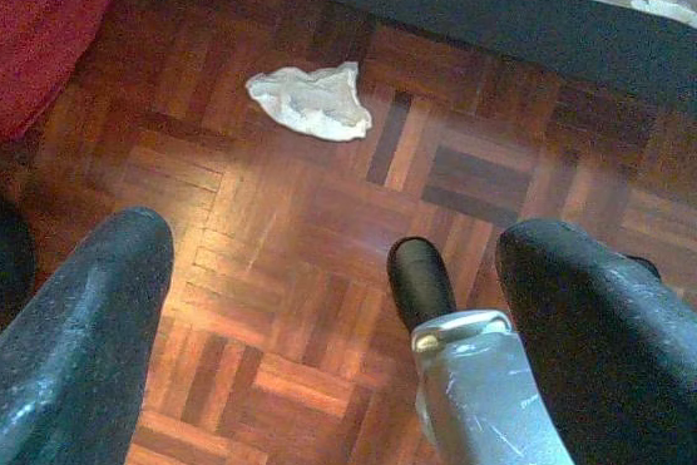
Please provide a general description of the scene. The camera looks down at a brown parquet floor on which a crumpled white piece of tissue or cloth is lying. Red fabric is visible in the upper left corner, and a dark surface runs along the upper right edge. Two dark gripper fingers and a silver part with a black tip extend into the lower part of the view.
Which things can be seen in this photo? The photo shows a parquet floor, a crumpled white tissue or cloth, red fabric, a dark surface at the upper right, two dark gripper fingers and a silver part with a black tip.
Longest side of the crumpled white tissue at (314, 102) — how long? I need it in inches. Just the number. 5.1
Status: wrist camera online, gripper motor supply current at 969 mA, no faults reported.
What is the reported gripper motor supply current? The reported gripper motor supply current is 969 mA.
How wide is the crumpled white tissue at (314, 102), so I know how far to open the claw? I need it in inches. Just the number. 3.4
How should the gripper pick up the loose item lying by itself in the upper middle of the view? It should be pinched gently at a raised fold, as it appears thin and soft and could tear or slip.
